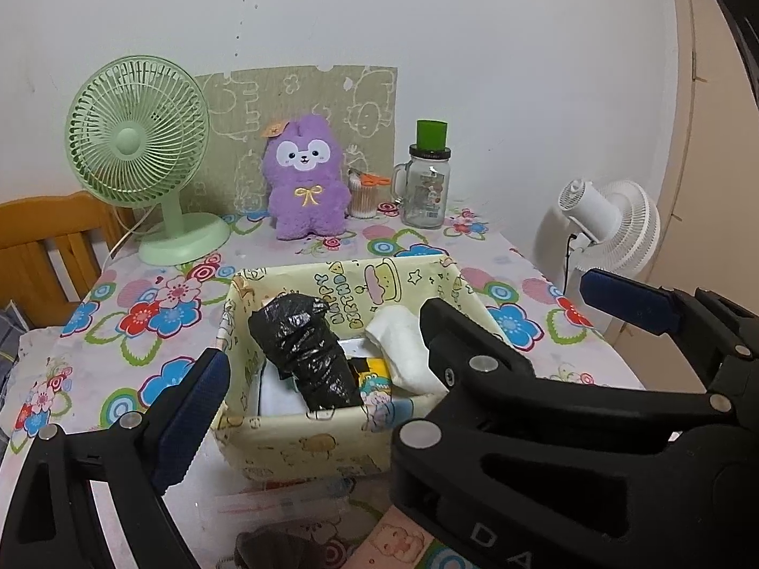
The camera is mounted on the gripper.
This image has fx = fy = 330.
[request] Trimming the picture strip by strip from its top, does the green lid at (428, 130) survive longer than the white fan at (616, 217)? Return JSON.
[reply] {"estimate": "no"}
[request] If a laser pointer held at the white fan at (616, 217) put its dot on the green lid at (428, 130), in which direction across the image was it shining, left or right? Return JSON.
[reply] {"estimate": "left"}
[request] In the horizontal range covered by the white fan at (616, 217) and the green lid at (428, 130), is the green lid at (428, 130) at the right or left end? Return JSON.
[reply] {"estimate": "left"}
